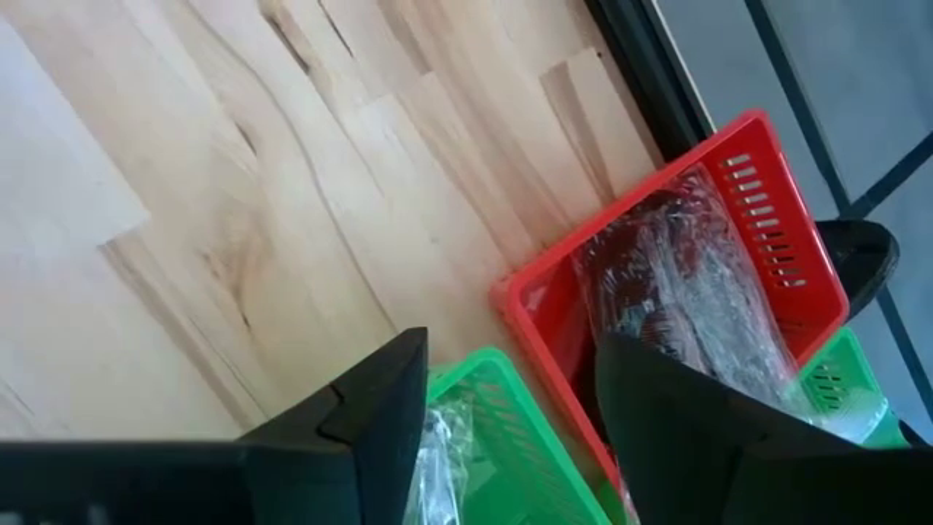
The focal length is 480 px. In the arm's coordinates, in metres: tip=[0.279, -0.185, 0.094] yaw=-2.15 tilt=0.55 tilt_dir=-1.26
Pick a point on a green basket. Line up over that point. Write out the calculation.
Green basket: pixel (526, 489)
Going straight down, the gripper lands at: (403, 319)
Offset right in the image ≈ 0.054 m
Offset up in the image ≈ -0.076 m
Image right, in the arm's axes = (cos(yaw), sin(yaw)) = (cos(-2.15), sin(-2.15)) = (-0.547, -0.837)
Image up, in the arm's axes = (-sin(yaw), cos(yaw)) = (0.837, -0.547)
Move = offset right * image right + offset up * image up = 0.054 * (-0.547, -0.837) + (-0.076) * (0.837, -0.547) = (-0.093, -0.004) m
Target = tip + move = (0.279, -0.185) + (-0.093, -0.004) = (0.186, -0.189) m
Length of the move = sqrt((-0.093)^2 + (-0.004)^2) = 0.093 m
Lined up before the move (within 0.02 m)? 0.093 >= 0.02, so no
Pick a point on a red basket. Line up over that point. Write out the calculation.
Red basket: pixel (540, 298)
Going straight down, the gripper lands at: (403, 319)
Offset right in the image ≈ 0.068 m
Offset up in the image ≈ 0.010 m
Image right, in the arm's axes = (cos(yaw), sin(yaw)) = (cos(-2.15), sin(-2.15)) = (-0.547, -0.837)
Image up, in the arm's axes = (-sin(yaw), cos(yaw)) = (0.837, -0.547)
Move = offset right * image right + offset up * image up = 0.068 * (-0.547, -0.837) + 0.010 * (0.837, -0.547) = (-0.029, -0.062) m
Target = tip + move = (0.279, -0.185) + (-0.029, -0.062) = (0.250, -0.247) m
Length of the move = sqrt((-0.029)^2 + (-0.062)^2) = 0.068 m
Lined up before the move (within 0.02 m)? 0.068 >= 0.02, so no
